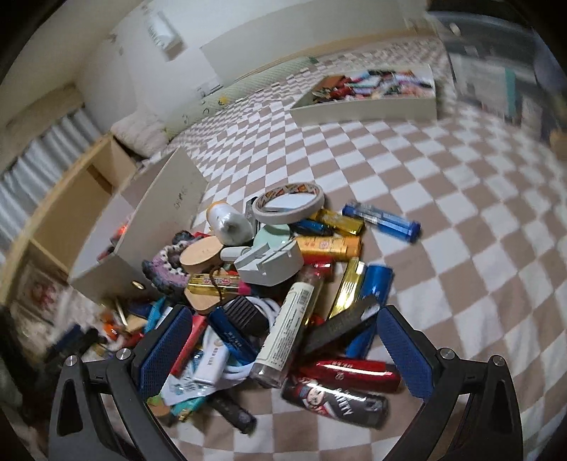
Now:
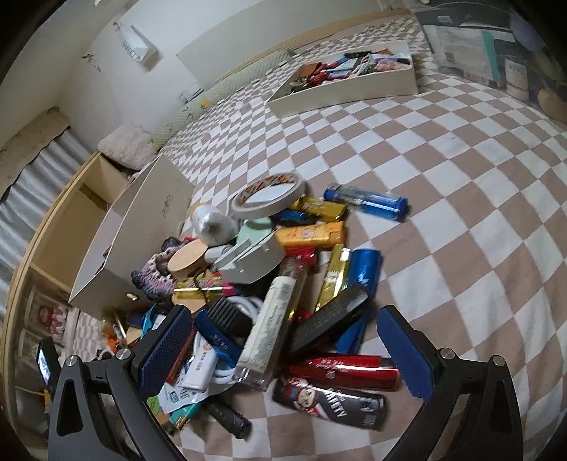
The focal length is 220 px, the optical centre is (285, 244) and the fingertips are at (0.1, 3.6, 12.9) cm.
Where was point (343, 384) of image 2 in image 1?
[350, 385]
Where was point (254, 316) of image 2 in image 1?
[271, 317]
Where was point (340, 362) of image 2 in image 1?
[349, 366]
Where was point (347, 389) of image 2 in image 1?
[354, 390]
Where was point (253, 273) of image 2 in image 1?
[275, 277]
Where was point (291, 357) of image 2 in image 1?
[303, 358]
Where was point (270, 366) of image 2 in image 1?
[286, 365]
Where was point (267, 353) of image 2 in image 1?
[285, 352]
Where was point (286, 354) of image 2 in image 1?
[300, 355]
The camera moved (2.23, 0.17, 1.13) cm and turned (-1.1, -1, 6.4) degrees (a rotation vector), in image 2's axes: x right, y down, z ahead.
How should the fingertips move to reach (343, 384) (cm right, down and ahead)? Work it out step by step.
Same point in image 1: (350, 385)
Lens distortion: too large to triangulate
Depth ≈ 11.9 cm
Right of the camera ≈ 3.8 cm
Down from the camera ≈ 9.2 cm
From the fingertips = (right, down, depth) - fingertips = (3.8, 9.2, 11.9) - (0.1, 3.6, 12.9) = (3.7, 5.6, -1.0) cm
Would closing now pinch that exact spot? no
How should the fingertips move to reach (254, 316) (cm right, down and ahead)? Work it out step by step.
Same point in image 1: (271, 317)
Lens distortion: small
Corrected for the turn = (271, 317) rotated by (1.1, 1, -6.4) degrees = (283, 313)
Disparity in x = 283 - 254 = 29 px
Pixels from centre = 283 - 285 = -2 px
Depth = (focal length * move right - pixels from centre * move ahead) / disparity = (220 * 2.23 - (-2) * 1.13) / 29 = (490.6 - (-2.26)) / 29 = 492.86 / 29 = 17.0 cm
Right of the camera ≈ -2.5 cm
Down from the camera ≈ 5.8 cm
From the fingertips = (right, down, depth) - fingertips = (-2.5, 5.8, 17.0) - (0.1, 3.6, 12.9) = (-2.6, 2.2, 4.1) cm
Would closing now pinch that exact spot? no
